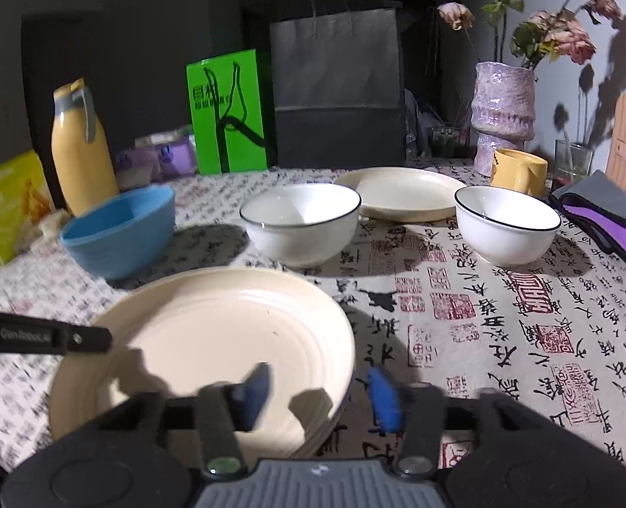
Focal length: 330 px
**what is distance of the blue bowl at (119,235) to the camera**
~28.4 centimetres

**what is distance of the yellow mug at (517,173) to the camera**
~40.3 centimetres

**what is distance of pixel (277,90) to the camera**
~61.8 centimetres

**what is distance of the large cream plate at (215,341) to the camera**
~20.5 centimetres

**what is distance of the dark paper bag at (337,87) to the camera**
~57.4 centimetres

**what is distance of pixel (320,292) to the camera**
~20.0 centimetres

